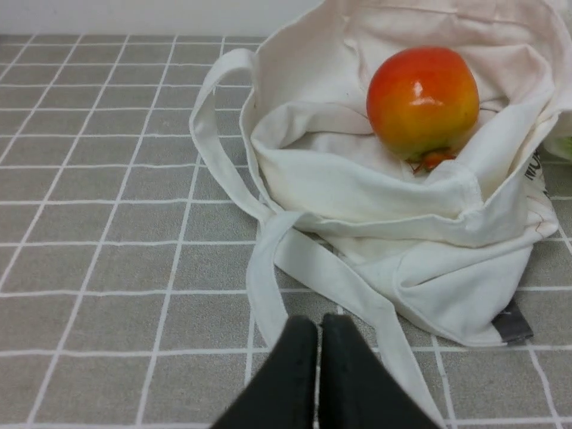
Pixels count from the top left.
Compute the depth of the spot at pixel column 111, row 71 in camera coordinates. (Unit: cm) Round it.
Roughly 48 centimeters from the viewpoint.

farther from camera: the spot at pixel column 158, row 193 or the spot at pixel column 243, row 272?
The spot at pixel column 158, row 193 is the farther one.

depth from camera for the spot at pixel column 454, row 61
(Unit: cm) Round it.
The camera is 31 centimeters from the spot at pixel column 454, row 61.

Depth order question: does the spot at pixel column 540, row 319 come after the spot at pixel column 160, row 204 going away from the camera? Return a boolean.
False

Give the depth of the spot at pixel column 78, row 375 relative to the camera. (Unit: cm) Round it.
Looks like 26 centimeters.

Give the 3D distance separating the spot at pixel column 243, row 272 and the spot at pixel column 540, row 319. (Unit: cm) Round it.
16 centimeters

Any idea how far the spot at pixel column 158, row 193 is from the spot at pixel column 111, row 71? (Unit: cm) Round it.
Approximately 18 centimeters.

